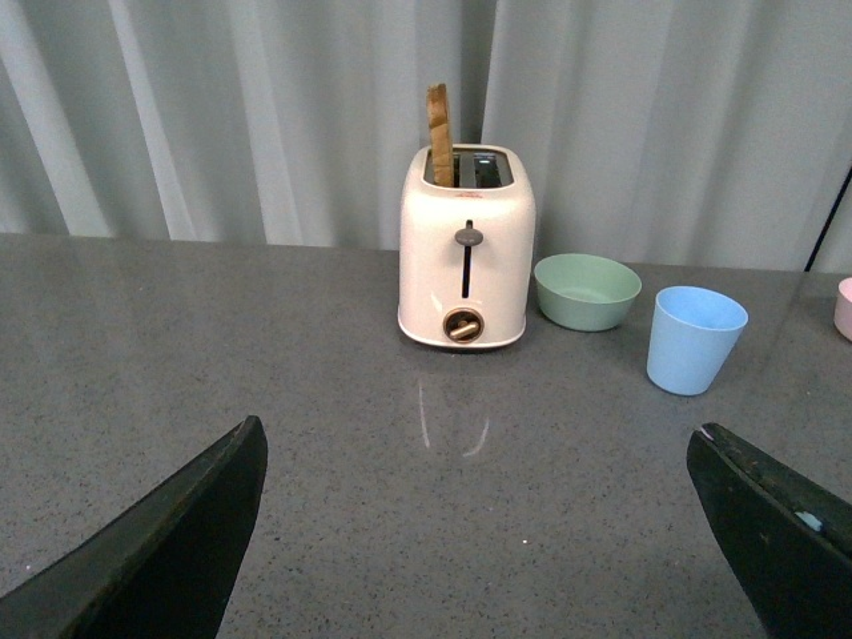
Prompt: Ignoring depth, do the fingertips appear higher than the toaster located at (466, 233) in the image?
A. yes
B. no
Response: B.

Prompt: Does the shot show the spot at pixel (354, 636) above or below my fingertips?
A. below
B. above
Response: A.

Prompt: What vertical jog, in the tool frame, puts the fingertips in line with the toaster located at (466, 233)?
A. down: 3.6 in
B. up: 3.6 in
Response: A.

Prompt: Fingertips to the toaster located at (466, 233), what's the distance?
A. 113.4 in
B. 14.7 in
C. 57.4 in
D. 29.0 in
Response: B.

